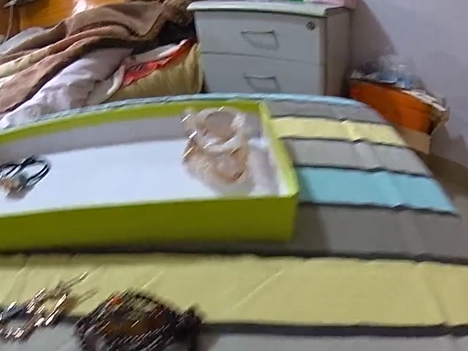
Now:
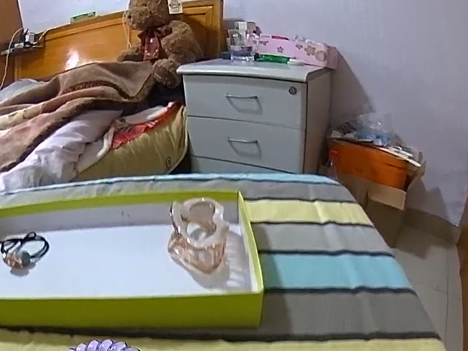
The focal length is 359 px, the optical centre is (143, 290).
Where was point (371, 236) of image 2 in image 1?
[407, 157]
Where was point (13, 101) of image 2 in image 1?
[18, 48]
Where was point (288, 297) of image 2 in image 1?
[322, 211]
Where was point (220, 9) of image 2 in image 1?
out of view
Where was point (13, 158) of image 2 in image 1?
[18, 100]
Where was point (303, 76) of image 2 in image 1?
[321, 12]
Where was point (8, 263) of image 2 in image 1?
[3, 187]
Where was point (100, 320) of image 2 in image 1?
[106, 236]
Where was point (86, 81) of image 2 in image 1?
[94, 22]
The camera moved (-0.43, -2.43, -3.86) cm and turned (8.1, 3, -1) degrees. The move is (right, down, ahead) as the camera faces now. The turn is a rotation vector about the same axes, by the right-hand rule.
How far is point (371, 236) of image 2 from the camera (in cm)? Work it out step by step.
Same point in image 1: (407, 157)
Lens distortion: too large to triangulate
Depth by eye ≈ 30.4 cm
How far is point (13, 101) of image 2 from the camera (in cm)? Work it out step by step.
Same point in image 1: (18, 48)
Lens distortion: too large to triangulate
Depth by eye ≈ 127.2 cm
